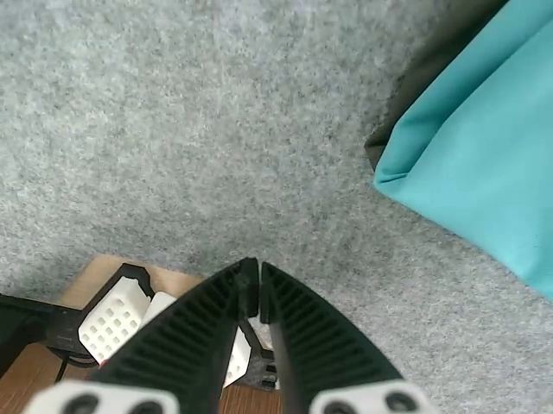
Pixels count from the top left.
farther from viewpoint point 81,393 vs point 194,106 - Point 194,106
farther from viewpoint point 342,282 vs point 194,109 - Point 342,282
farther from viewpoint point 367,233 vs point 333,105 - Point 367,233
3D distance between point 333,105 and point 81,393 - 146 millimetres
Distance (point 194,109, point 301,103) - 51 millimetres
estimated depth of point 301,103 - 178 millimetres
